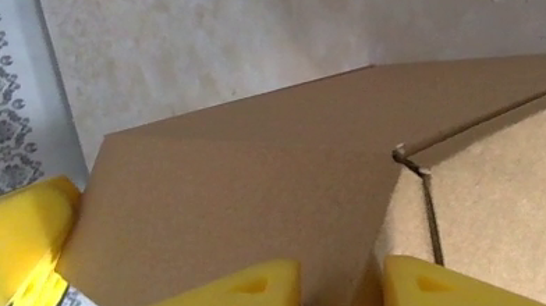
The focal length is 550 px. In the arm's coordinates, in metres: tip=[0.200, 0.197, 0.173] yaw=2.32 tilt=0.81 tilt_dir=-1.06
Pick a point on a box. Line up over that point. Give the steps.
Box: pixel (256, 155)
Where the gripper would land: (343, 283)
Gap right in the image ~ -0.043 m
Gap up in the image ~ 0.006 m
Image right, in the arm's axes = (cos(yaw), sin(yaw)) = (cos(2.32), sin(2.32)) = (-0.681, 0.732)
Image up, in the arm's axes = (-sin(yaw), cos(yaw)) = (-0.732, -0.681)
Move = gap right * image right + gap up * image up = -0.043 * (-0.681, 0.732) + 0.006 * (-0.732, -0.681) = (0.025, -0.036) m
Goal = tip + move = (0.200, 0.197) + (0.025, -0.036) = (0.225, 0.161) m
Length of the move = sqrt(0.025**2 + (-0.036)**2) = 0.044 m
Lined up before moving (within 0.02 m)? 0.044 >= 0.02, so no
